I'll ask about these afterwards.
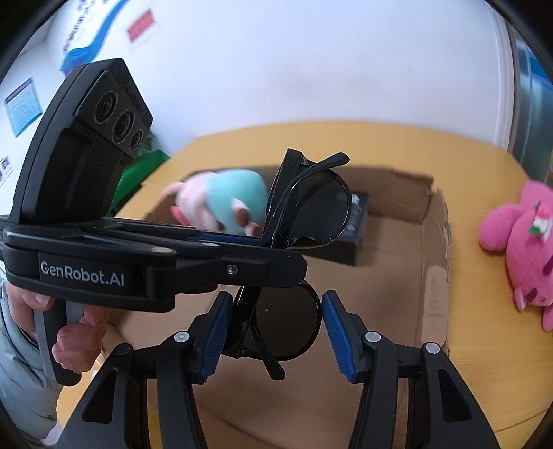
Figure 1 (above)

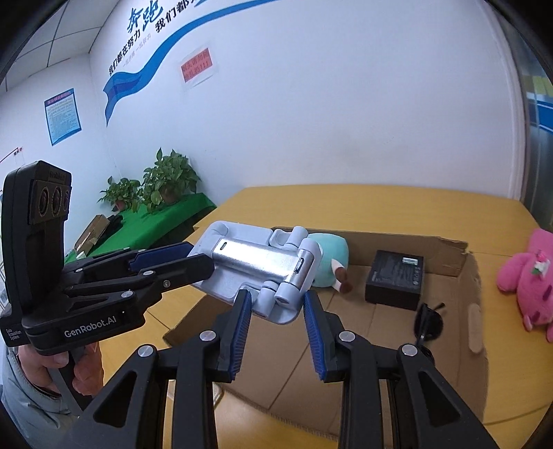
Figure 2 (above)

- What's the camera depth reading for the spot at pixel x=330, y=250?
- 34.9 centimeters
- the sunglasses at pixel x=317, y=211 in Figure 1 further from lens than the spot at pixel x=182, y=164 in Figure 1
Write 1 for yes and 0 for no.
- 0
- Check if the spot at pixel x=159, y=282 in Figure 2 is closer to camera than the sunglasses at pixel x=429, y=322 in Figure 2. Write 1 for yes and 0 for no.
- 1
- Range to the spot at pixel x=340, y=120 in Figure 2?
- 67.0 centimeters
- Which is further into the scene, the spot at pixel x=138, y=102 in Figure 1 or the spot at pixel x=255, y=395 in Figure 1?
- the spot at pixel x=255, y=395 in Figure 1
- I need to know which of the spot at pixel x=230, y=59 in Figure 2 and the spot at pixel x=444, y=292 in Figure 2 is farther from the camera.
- the spot at pixel x=230, y=59 in Figure 2
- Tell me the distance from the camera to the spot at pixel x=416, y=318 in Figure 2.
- 27.3 centimeters
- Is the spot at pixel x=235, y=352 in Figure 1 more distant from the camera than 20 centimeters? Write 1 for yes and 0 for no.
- 0
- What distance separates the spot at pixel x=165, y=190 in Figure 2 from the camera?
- 107.9 centimeters
